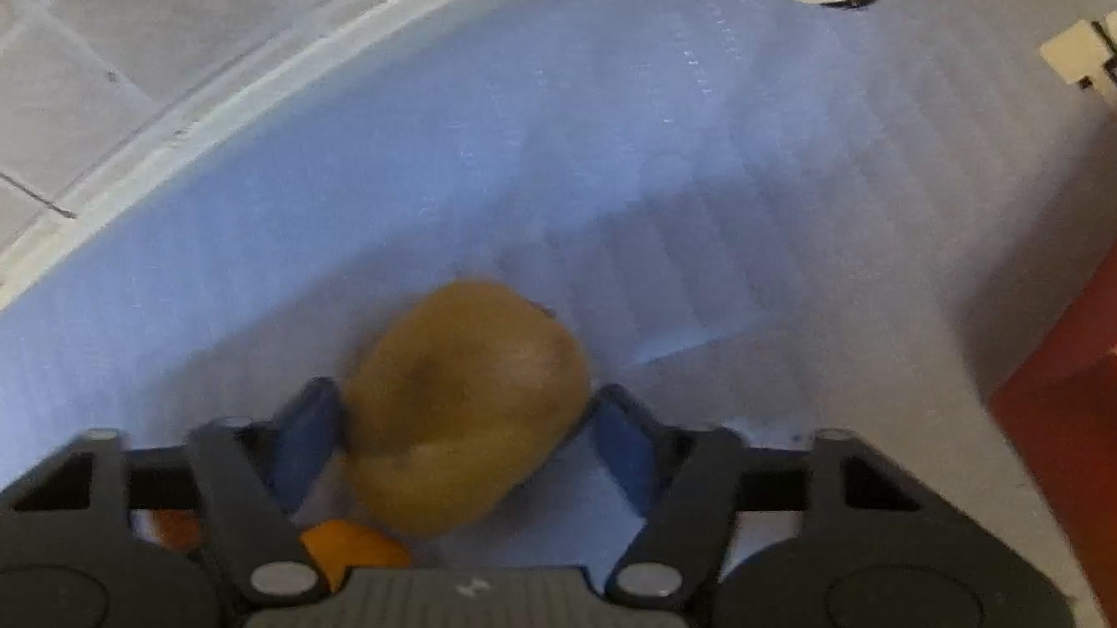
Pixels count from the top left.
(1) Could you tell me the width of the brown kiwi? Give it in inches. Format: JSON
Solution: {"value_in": 2.4}
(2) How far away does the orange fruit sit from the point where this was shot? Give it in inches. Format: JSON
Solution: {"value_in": 6.0}
